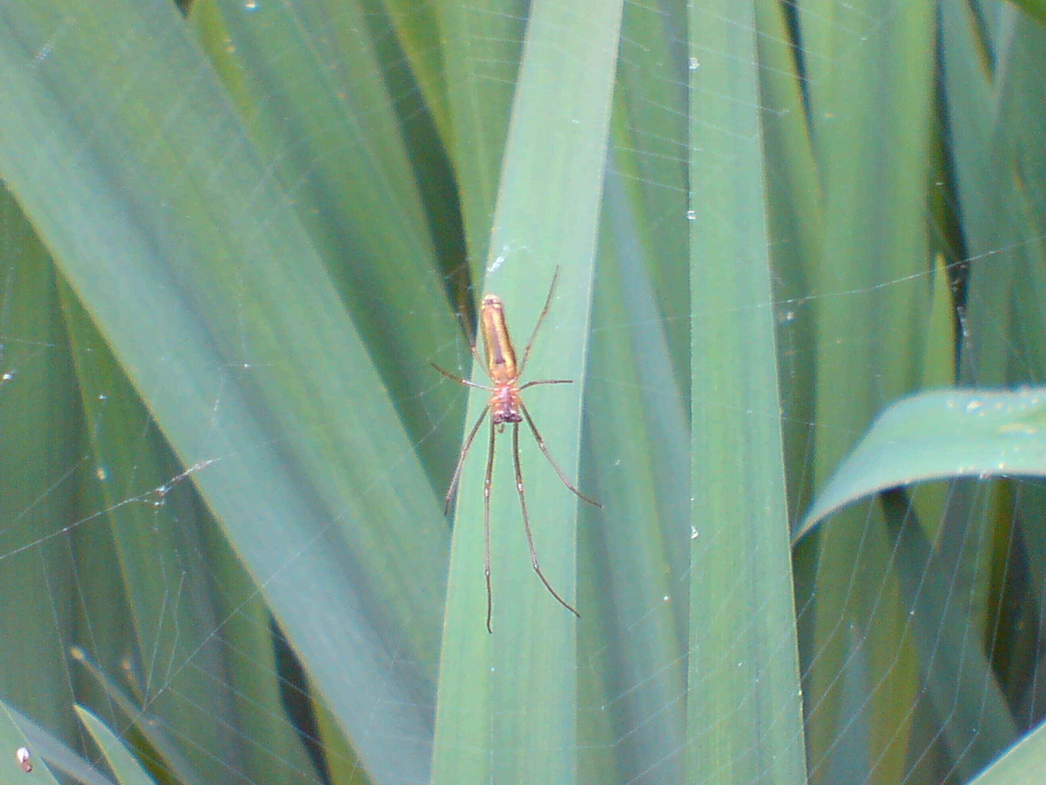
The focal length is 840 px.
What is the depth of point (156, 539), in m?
0.070
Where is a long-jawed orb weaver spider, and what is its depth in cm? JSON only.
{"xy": [499, 416], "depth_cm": 8.4}
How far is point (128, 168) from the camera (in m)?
0.060
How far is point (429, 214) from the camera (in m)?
0.075
